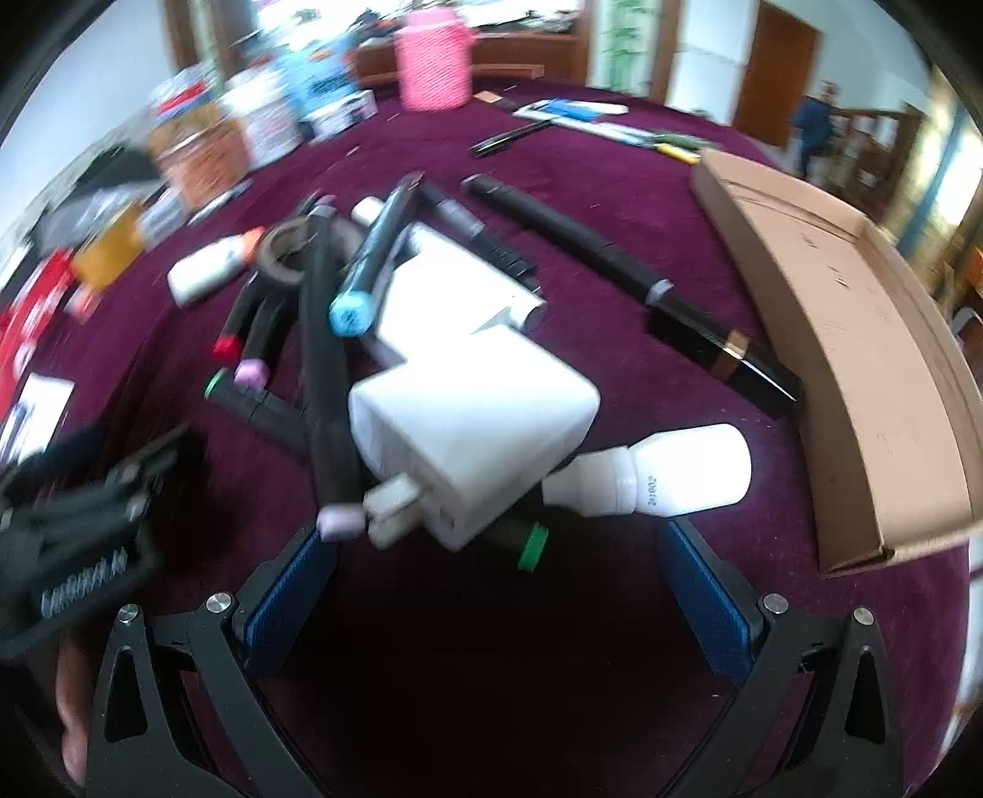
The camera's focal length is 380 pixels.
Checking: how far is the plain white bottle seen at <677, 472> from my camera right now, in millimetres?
Roughly 92mm.
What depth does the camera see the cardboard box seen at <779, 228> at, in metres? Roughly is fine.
Depth: 0.18m.
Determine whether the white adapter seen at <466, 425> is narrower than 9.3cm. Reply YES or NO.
YES
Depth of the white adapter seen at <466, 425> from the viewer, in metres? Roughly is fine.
Maybe 0.08m.
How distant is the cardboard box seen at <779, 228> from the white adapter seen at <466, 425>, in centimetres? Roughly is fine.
Roughly 25cm.
